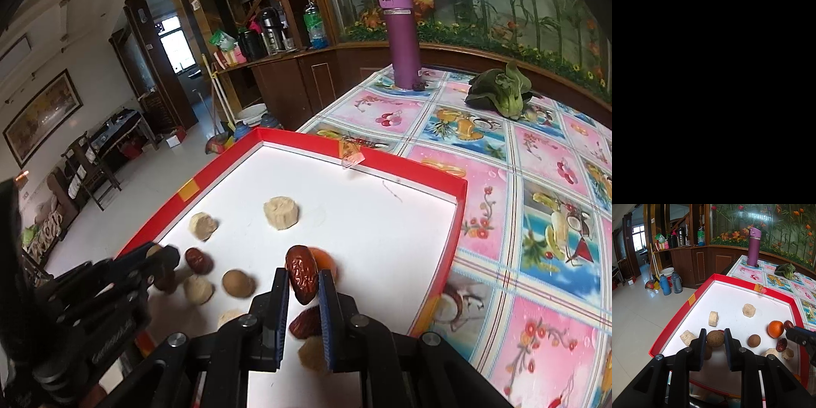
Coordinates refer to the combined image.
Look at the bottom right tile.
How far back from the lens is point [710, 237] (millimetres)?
It's roughly 1131 mm from the lens.
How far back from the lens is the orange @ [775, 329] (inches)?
Depth: 5.4 in.
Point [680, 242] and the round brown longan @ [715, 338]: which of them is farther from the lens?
Point [680, 242], it's more distant.
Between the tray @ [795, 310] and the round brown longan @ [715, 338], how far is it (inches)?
Close to 9.1 in.
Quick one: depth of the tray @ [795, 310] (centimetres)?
18.7 cm, roughly.
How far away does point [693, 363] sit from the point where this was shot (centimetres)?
Looks like 6.5 cm.
